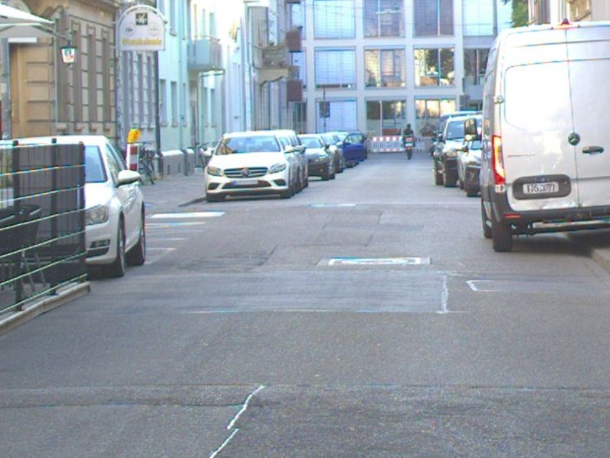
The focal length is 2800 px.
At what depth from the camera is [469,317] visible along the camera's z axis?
22727 mm

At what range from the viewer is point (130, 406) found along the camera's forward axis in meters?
15.8

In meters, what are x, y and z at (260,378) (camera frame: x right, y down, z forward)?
(-0.27, 0.93, 17.58)

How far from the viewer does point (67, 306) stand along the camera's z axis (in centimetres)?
2355

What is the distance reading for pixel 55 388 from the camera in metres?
17.4

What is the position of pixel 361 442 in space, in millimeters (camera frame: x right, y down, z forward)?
(280, 1048, 13922)

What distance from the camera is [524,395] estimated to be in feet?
54.8

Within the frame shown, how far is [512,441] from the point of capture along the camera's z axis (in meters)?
14.1

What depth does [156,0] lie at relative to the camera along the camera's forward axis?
73.7 meters

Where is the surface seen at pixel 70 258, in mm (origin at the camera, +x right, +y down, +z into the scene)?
(-1927, 244, 23174)

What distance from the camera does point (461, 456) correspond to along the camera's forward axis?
44.4 ft

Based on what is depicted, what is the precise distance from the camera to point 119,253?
2800 cm
